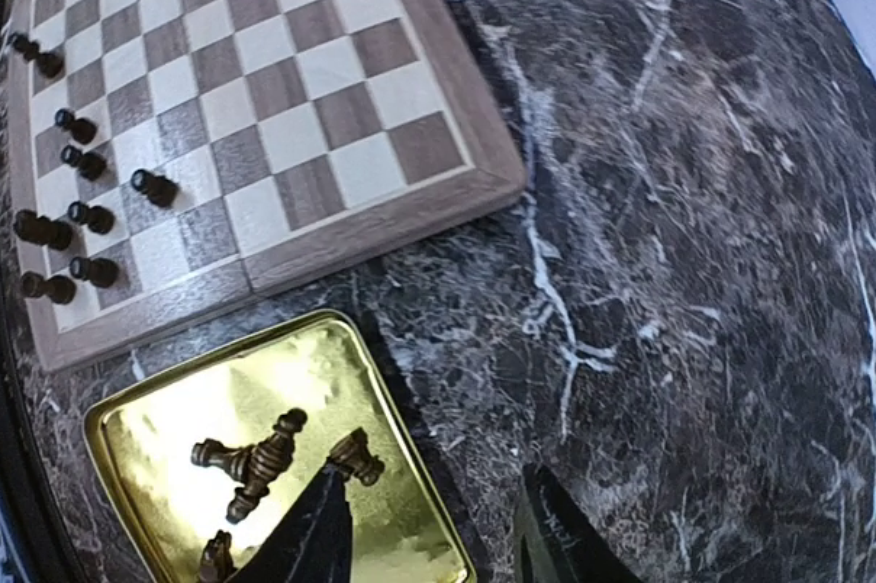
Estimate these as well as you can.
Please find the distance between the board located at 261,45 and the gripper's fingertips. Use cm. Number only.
23.8
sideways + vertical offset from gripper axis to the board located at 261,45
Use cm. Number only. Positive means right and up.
-9.3, 7.4
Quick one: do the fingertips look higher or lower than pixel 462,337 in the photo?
lower
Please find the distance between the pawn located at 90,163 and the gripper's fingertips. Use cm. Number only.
24.5
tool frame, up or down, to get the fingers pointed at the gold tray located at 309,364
down
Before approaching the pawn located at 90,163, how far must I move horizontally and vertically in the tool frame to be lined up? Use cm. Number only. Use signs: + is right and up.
-18.6, 2.6
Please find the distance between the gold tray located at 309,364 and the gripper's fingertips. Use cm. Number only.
16.4
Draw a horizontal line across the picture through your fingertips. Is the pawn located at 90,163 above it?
yes
